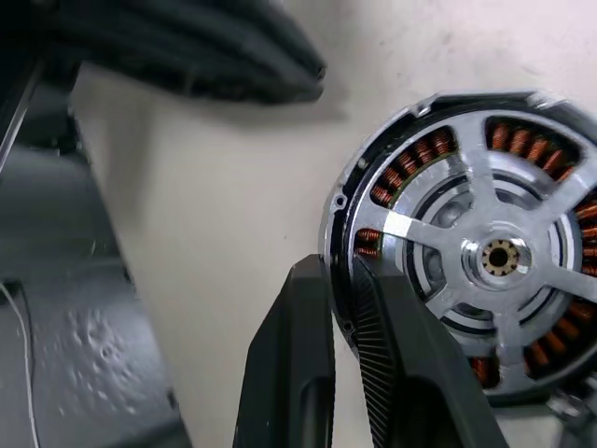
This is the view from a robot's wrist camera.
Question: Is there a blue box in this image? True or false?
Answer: False

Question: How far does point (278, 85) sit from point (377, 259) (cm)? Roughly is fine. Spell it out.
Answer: Six centimetres

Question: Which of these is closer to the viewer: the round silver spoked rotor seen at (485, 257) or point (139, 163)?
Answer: The round silver spoked rotor seen at (485, 257)

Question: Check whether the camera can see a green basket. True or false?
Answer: False

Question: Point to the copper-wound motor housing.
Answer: (415, 154)

